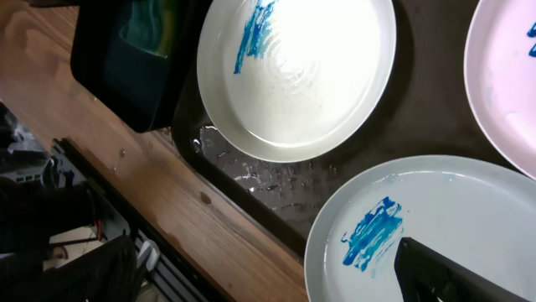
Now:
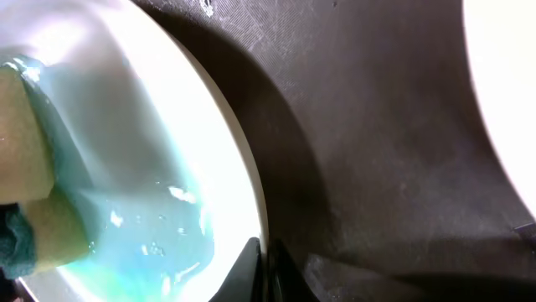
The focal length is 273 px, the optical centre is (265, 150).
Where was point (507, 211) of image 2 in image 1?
[460, 113]
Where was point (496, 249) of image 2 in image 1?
[451, 128]
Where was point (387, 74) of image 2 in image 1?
[436, 48]
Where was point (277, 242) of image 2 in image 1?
on the gripper
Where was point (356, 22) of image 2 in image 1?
[432, 25]
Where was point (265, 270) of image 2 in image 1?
on the gripper
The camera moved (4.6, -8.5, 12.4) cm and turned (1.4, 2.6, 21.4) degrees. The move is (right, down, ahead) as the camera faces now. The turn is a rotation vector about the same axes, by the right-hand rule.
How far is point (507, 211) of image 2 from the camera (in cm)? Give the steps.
Match in image 1: (460, 113)
Lens distortion: small
With the camera's turn undone = (460, 113) rotated by (-1.4, -2.6, -21.4) degrees = (417, 57)
Parallax in y = 57 − 211 = -154 px
Pixels from centre = 57 − 150 = -93 px
Depth = (focal length × move down − pixels from centre × move ahead) / parallax = (273 × (-8.5) − (-93) × 12.4) / (-154) = (-2320.5 − (-1153.2)) / (-154) = -1167.3 / (-154) = 7.6 cm
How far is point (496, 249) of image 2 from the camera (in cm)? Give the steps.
Match in image 1: (451, 128)
Lens distortion: small
With the camera's turn undone = (451, 128) rotated by (-1.4, -2.6, -21.4) degrees = (414, 73)
Parallax in y = 73 − 249 = -176 px
Pixels from centre = 73 − 150 = -77 px
Depth = (focal length × move down − pixels from centre × move ahead) / parallax = (273 × (-8.5) − (-77) × 12.4) / (-176) = (-2320.5 − (-954.8)) / (-176) = -1365.7 / (-176) = 7.8 cm
